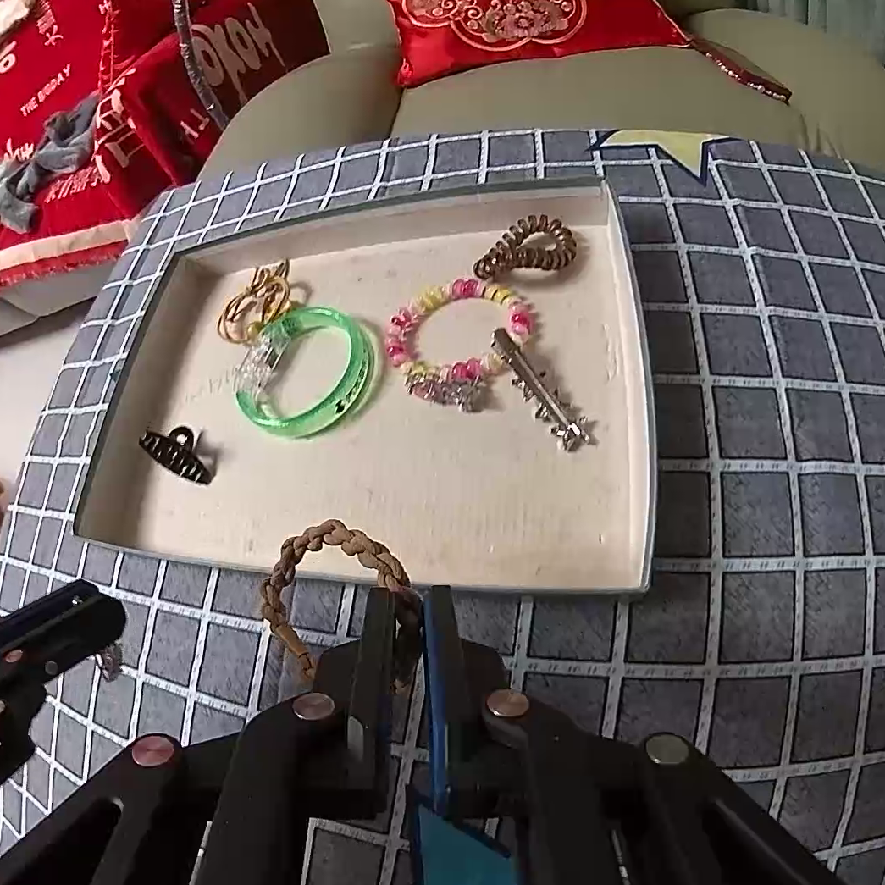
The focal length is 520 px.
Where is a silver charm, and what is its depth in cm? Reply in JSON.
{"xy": [566, 424], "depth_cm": 21.8}
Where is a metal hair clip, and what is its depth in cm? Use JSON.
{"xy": [174, 450], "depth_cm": 26.4}
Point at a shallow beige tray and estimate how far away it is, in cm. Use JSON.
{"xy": [481, 500], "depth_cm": 22.3}
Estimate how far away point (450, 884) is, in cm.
16.6
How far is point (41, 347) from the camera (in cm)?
145.1
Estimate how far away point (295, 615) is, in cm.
23.3
